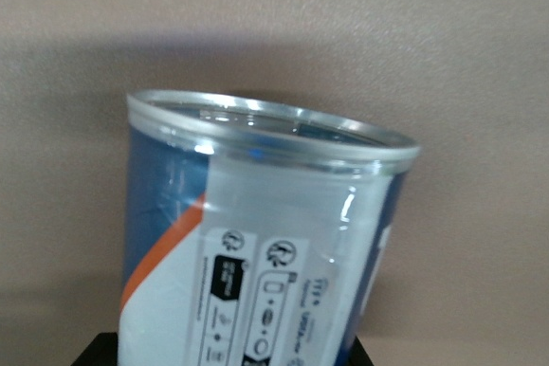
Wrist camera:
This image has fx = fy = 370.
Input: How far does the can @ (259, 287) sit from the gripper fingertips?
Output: Approximately 3.4 in.
